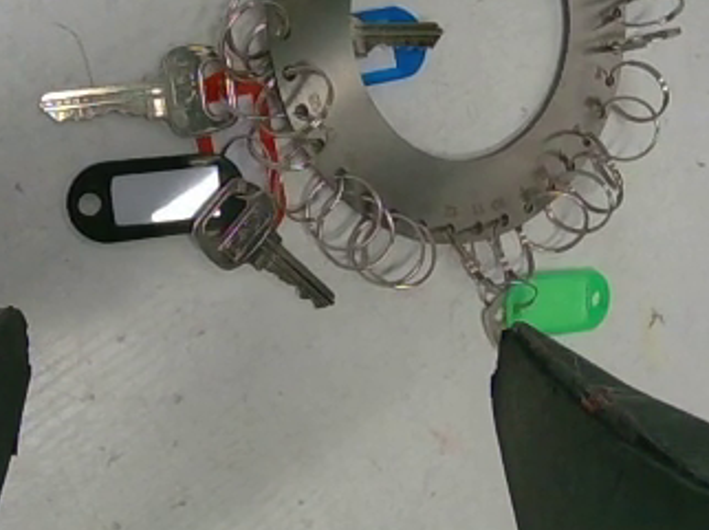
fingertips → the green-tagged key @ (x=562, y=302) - 18.4 cm
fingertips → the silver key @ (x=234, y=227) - 10.0 cm
